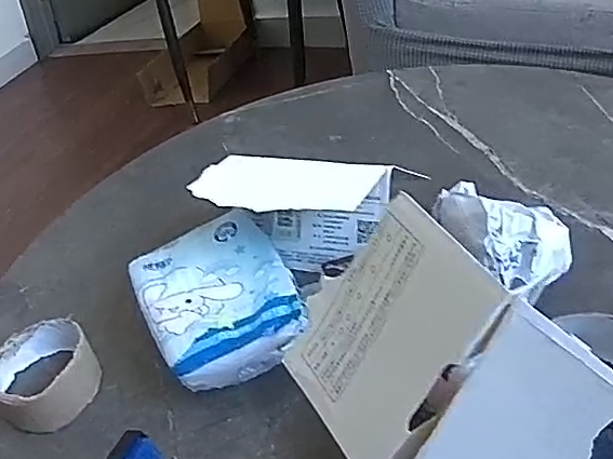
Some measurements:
(1) Find a grey armchair and give the pixel. Answer in JSON.
Solution: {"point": [538, 8]}
(2) Find an open white box and give the pixel. Answer in JSON.
Solution: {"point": [464, 422]}
(3) gripper aperture needed for the blue-white tissue pack (meters)? Answer in JSON.
Solution: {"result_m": 0.058}
